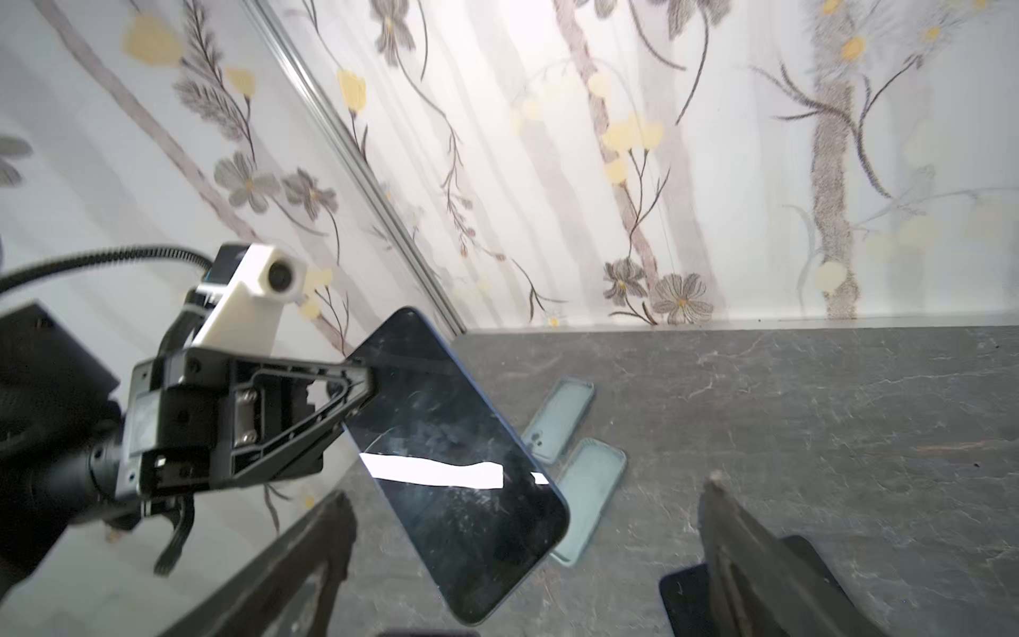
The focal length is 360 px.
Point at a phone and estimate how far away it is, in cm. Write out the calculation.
Position in the image: (475, 500)
Endpoints: (355, 350), (524, 577)
Size in pixels = √((524 − 355)² + (577 − 350)²) = 283 px
Real size ≈ 14.6 cm
Distance = focal length × real size ÷ size in pixels = 360 × 14.6 ÷ 283 = 18.6 cm
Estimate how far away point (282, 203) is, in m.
0.706
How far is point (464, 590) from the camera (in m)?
0.168
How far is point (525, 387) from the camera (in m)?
0.691
